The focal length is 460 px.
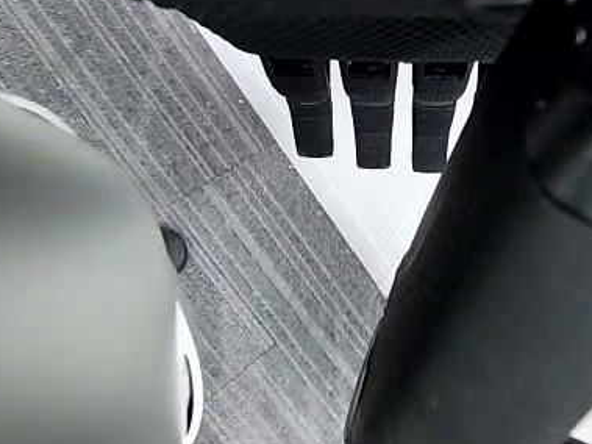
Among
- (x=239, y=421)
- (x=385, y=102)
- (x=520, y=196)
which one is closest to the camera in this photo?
(x=520, y=196)

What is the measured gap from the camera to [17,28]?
1.873 feet

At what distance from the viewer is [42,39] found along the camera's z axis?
1.884 feet

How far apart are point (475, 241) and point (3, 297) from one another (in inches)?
5.64

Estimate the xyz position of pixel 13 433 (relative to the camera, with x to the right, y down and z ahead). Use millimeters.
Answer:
(-63, 48, 126)

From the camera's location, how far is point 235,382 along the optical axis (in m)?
0.577

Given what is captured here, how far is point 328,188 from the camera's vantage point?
21.93 inches

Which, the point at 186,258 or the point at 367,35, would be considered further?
the point at 186,258

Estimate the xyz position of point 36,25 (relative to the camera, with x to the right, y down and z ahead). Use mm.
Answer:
(-276, -216, 573)

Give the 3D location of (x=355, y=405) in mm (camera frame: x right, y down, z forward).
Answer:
(9, 27, 69)

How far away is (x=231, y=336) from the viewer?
580 millimetres

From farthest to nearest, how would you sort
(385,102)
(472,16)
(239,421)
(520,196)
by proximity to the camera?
(239,421)
(385,102)
(472,16)
(520,196)

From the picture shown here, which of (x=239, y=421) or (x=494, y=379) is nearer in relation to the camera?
(x=494, y=379)

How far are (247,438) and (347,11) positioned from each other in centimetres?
58.6

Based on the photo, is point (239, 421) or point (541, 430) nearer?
point (541, 430)

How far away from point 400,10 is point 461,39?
0.021m

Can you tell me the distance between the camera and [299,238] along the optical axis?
604mm

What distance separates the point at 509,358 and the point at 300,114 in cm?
10.8

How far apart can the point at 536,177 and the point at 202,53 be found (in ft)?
2.006

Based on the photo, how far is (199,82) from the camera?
0.597m

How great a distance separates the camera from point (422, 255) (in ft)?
0.166

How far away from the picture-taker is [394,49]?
7.8cm
